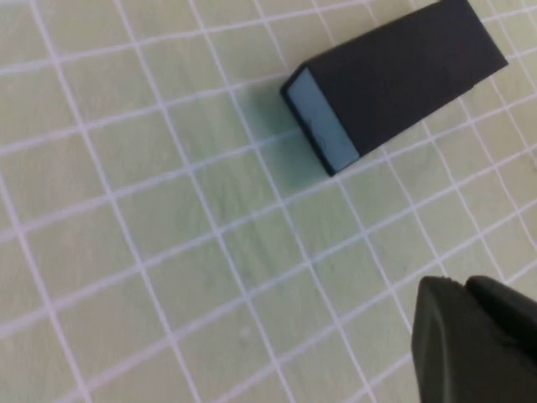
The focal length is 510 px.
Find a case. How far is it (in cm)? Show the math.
Location: (394, 80)
Edge pixels: (364, 34), (419, 120)
Span in pixels = √((419 - 364)² + (120 - 34)²) = 102 px
Real span ≈ 6.7 cm
Depth = focal length × real span / span in pixels = 510 × 6.7 / 102 = 33.5 cm
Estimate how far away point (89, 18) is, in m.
0.305
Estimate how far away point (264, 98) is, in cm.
33.8
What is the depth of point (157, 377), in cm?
26.2
